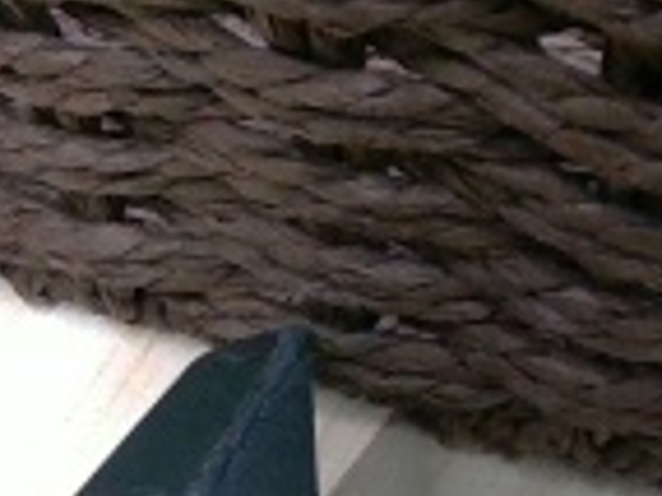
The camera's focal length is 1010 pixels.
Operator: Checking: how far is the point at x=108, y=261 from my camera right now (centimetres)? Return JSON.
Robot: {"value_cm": 10.3}
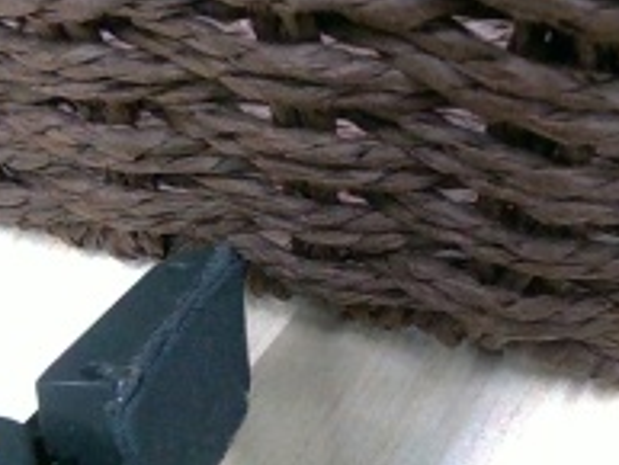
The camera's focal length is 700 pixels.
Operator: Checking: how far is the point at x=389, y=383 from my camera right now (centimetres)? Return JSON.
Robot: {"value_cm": 10.5}
